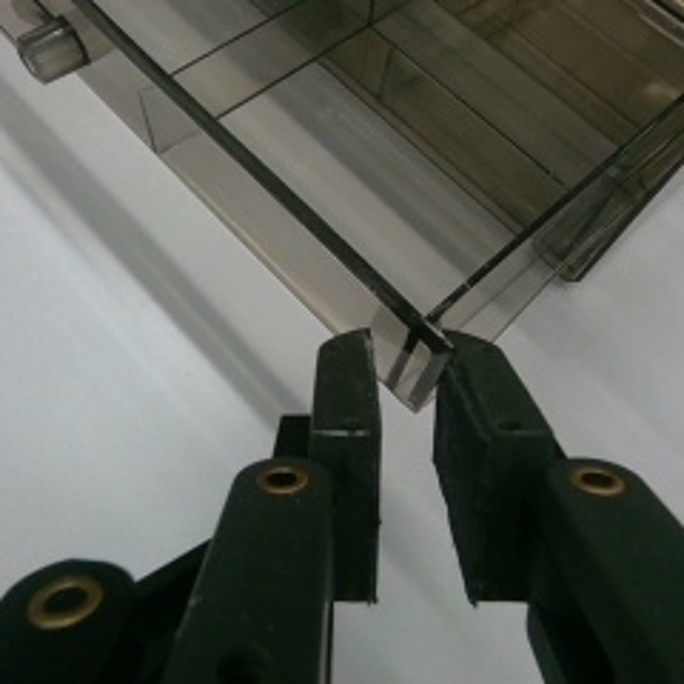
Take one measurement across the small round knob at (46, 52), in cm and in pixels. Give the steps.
True size ~ 1.0 cm
Edge pixels: (24, 64), (77, 37)
Size in the image = sqrt((77 - 24)**2 + (64 - 37)**2) = 59 px
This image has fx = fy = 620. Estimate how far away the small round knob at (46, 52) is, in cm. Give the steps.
Distance = focal length * true size / size in the image = 620 * 1.0 / 59 = 10.5 cm
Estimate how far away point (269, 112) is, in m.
0.186
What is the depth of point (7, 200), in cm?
15.8
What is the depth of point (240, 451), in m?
0.139
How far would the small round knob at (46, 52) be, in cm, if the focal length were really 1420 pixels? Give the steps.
Distance = focal length * true size / size in the image = 1420 * 1.0 / 59 = 24.1 cm
